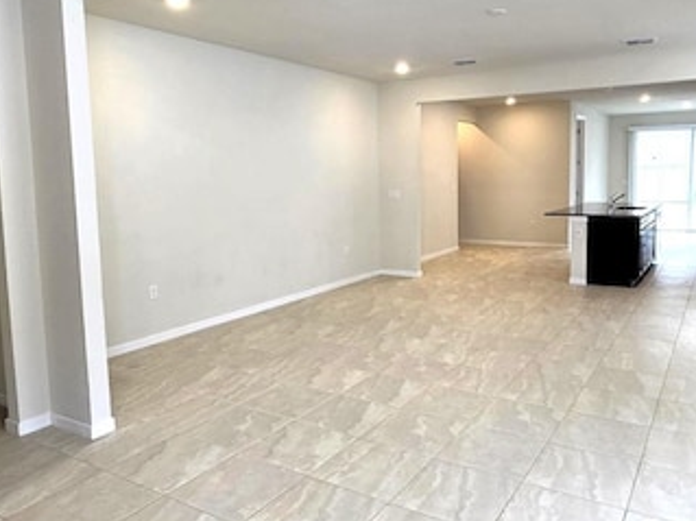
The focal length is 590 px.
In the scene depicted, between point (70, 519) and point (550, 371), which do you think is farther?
point (550, 371)

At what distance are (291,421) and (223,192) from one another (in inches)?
111

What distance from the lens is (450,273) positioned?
806 cm

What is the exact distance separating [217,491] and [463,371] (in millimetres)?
2037

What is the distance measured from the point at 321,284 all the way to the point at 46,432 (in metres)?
3.90

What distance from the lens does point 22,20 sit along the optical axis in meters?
3.22

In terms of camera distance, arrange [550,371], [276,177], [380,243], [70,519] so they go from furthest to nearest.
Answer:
[380,243] > [276,177] > [550,371] > [70,519]

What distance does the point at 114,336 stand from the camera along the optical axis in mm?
4801

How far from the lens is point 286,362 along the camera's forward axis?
14.8ft

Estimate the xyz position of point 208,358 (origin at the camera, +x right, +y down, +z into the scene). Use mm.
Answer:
(-1067, 750, 4659)

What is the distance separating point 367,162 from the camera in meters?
7.68

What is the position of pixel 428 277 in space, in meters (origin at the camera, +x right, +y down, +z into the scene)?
(1.08, 0.22, 7.78)

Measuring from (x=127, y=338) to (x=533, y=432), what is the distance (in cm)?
327

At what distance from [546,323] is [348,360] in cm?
201

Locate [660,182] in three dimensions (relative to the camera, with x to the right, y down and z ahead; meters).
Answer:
(6.87, -1.74, 12.70)

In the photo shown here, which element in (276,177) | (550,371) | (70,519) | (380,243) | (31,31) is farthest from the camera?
(380,243)

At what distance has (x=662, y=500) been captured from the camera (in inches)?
99.6

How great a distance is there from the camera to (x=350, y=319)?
5.74m

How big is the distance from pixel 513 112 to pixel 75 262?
8900mm

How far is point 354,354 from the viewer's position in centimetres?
467

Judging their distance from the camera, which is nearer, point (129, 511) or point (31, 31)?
point (129, 511)

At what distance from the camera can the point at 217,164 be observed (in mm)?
5561

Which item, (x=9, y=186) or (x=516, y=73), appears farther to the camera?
(x=516, y=73)
